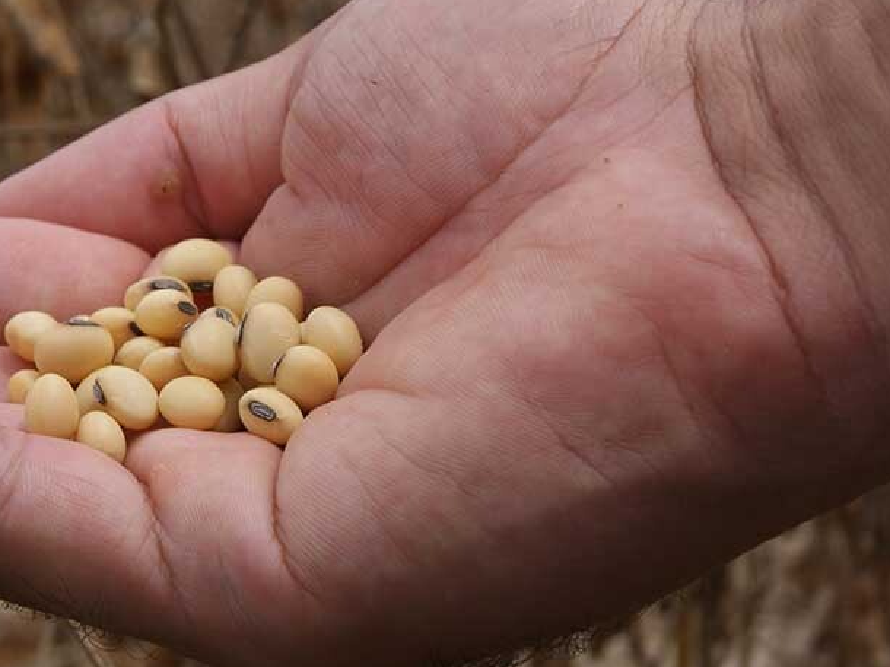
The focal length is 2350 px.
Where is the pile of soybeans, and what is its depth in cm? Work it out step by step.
Position in the image: (183, 356)
Edge pixels: (12, 377), (359, 334)
Span in pixels = √((359 - 12)² + (377 - 334)²) = 350 px
True span ≈ 5.0 cm
Distance from the camera = focal length · true span / span in pixels = 2350 · 5.0 / 350 = 33.6 cm
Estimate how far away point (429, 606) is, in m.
0.276
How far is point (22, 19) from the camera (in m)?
0.403
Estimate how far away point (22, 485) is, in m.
0.282
